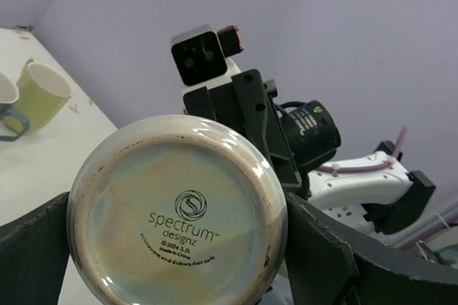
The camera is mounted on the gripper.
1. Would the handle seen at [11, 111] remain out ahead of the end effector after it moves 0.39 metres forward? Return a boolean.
False
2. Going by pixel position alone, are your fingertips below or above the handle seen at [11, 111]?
In the photo, the fingertips are below the handle seen at [11, 111].
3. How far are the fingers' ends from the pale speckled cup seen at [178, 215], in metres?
Estimated at 0.023 metres.
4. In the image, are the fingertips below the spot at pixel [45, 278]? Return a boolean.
False.
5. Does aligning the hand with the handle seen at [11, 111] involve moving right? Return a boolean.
False
